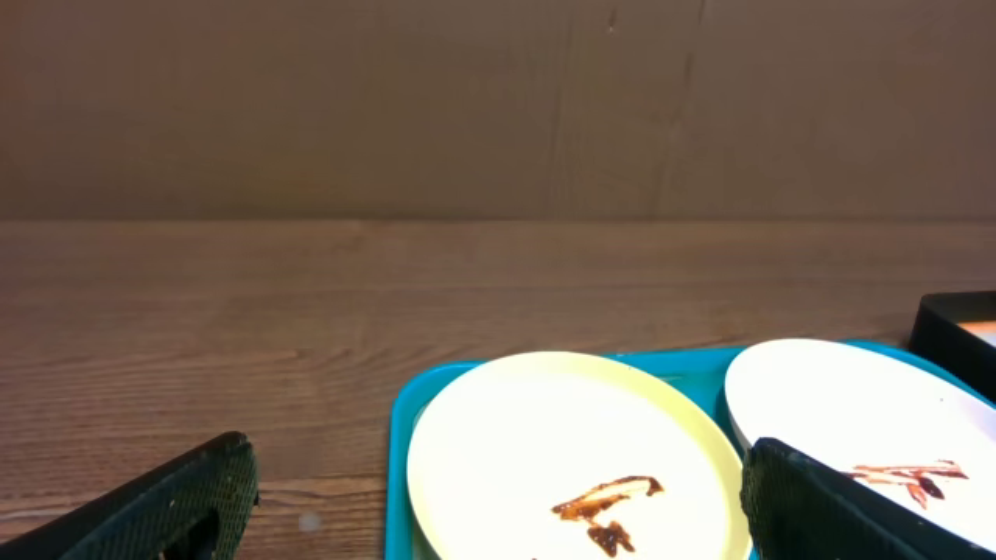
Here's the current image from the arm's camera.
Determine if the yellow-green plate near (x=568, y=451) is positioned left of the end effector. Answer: no
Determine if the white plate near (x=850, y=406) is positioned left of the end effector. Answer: no
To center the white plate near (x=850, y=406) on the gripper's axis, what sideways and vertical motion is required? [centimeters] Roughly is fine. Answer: 25 centimeters right and 16 centimeters down
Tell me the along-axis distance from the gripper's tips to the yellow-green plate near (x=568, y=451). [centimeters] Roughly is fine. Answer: 16 centimeters
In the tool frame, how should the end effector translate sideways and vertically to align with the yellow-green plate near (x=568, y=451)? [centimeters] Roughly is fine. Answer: 4 centimeters right and 15 centimeters down
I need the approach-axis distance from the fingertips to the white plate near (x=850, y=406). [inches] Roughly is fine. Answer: 8 inches
